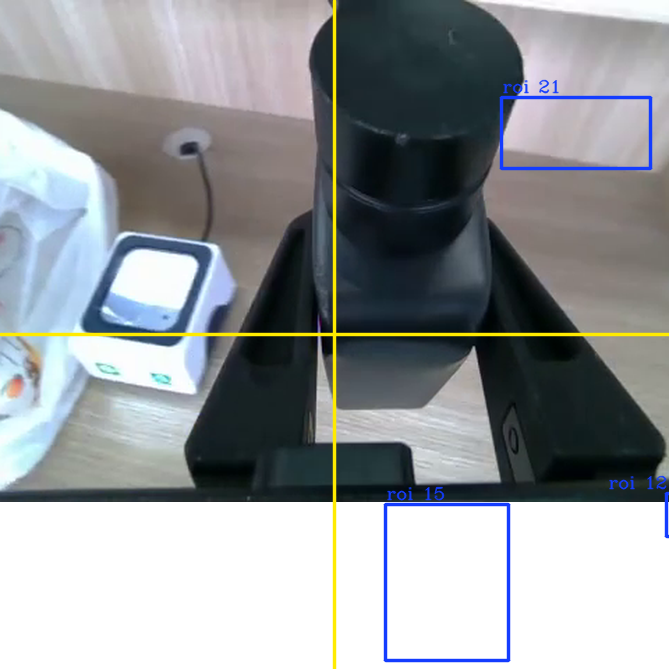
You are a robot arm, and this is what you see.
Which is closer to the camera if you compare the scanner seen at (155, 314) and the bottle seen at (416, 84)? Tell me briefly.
Looks like the bottle.
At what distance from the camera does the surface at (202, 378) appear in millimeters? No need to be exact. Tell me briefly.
Looks like 393 mm.
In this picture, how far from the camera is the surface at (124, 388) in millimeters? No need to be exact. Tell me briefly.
It's roughly 390 mm from the lens.
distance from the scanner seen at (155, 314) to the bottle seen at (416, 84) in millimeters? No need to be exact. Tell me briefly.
They're about 343 mm apart.
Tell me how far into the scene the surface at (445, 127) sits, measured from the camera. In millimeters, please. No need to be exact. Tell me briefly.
Its depth is about 60 mm.
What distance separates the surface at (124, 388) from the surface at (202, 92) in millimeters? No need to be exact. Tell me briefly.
Just about 405 mm.
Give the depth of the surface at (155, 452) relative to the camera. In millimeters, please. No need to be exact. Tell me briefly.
The camera is 358 mm from the surface at (155, 452).
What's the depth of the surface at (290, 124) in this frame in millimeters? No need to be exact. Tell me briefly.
The camera is 605 mm from the surface at (290, 124).
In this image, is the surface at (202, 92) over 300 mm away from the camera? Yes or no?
Yes.
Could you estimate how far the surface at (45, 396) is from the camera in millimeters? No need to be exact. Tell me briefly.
About 348 mm from the camera.
